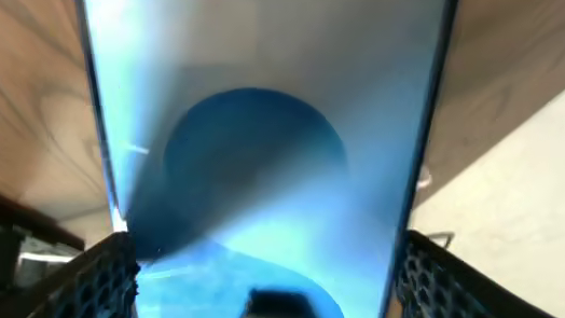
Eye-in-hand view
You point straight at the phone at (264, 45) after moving 0.2 cm right and 5.6 cm up.
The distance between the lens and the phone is 6.8 cm.
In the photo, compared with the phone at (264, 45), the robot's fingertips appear lower.
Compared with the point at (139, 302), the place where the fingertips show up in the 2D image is higher.
